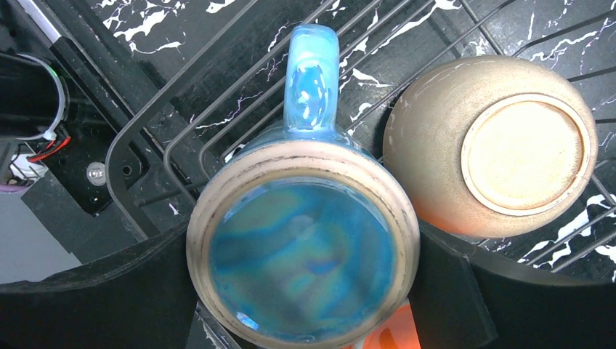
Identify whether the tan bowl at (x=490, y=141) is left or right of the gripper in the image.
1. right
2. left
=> 1. right
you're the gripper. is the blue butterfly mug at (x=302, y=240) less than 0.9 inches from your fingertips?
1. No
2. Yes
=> 1. No
